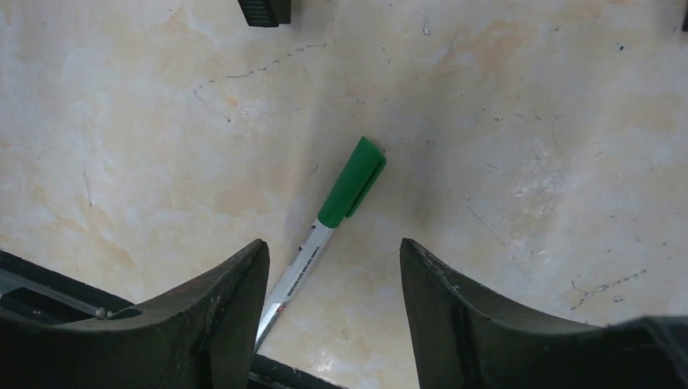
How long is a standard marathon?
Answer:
A standard marathon is about 42.2 kilometres long.
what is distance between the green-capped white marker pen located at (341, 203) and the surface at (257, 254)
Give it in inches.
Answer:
2
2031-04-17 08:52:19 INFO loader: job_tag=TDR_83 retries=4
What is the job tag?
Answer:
The job tag is TDR_83.
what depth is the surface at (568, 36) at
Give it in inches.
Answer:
5
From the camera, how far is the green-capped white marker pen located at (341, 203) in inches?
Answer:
6
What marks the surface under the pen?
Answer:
Blotchy tan patches and dark scuffs
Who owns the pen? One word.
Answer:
Unknown
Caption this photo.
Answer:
A green-capped marker lies on a beige surface between two black gripper fingers.
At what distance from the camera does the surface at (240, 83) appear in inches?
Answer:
6
